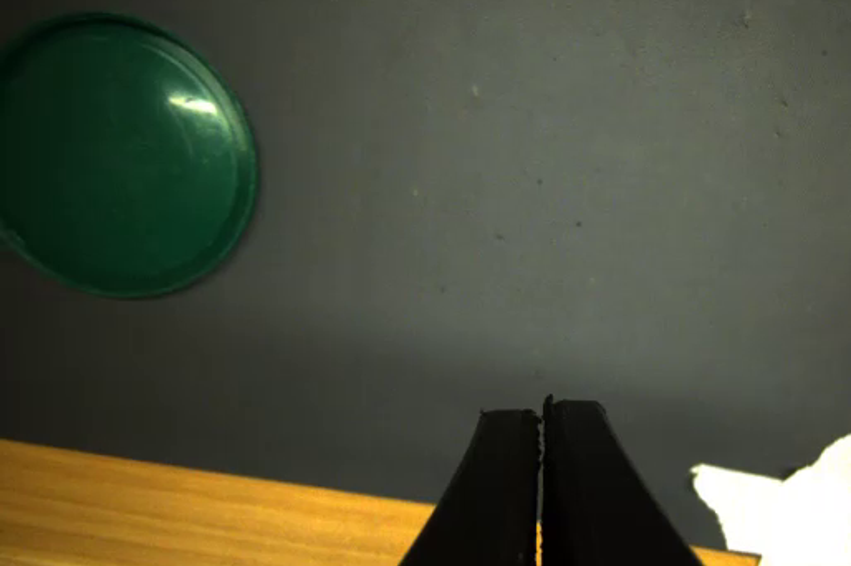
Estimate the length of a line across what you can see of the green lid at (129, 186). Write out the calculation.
True size ≈ 8.5 cm
Edges: (129, 19), (129, 297)
Apparent size = 297 − 19 = 278 px
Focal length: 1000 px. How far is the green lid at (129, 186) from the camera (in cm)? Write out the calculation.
Distance = focal length × true size ÷ apparent size = 1000 × 8.5 ÷ 278 = 30.6 cm
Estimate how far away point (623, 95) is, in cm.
32.5
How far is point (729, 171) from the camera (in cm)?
33.0
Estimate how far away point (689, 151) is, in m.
0.33
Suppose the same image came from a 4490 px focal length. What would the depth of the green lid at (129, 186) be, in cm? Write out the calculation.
Distance = focal length × true size ÷ apparent size = 4490 × 8.5 ÷ 278 = 137.3 cm
